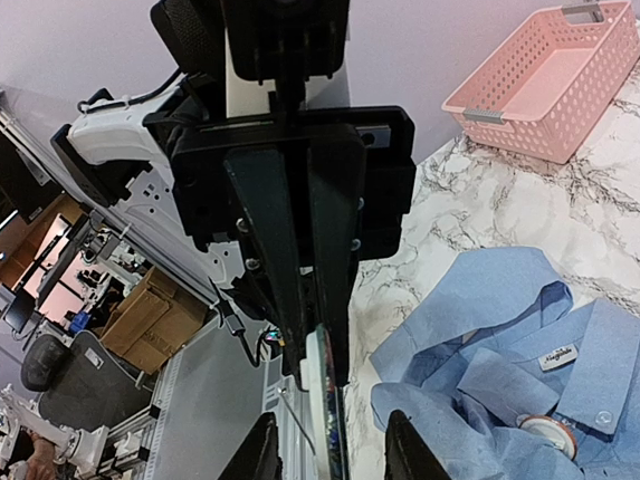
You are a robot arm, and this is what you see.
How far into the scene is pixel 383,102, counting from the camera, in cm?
61.0 centimeters
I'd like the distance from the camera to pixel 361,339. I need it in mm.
469 millimeters
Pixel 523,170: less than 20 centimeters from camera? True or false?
False
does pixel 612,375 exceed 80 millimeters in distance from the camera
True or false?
True
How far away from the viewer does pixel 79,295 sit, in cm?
345.0 centimeters
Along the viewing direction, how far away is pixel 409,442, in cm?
7.4 centimeters
